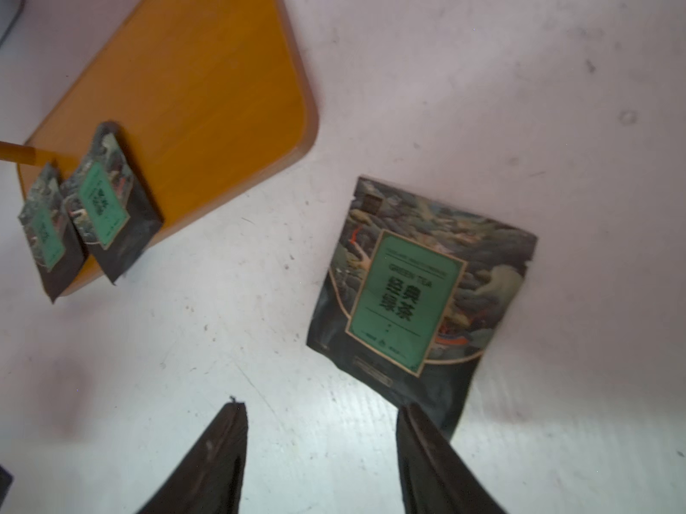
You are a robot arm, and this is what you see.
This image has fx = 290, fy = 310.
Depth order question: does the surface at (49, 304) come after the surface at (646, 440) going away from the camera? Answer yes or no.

yes

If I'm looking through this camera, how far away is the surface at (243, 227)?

169 millimetres

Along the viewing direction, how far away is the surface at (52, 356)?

266 millimetres

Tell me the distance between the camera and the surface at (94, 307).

234 millimetres

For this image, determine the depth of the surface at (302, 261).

155 millimetres

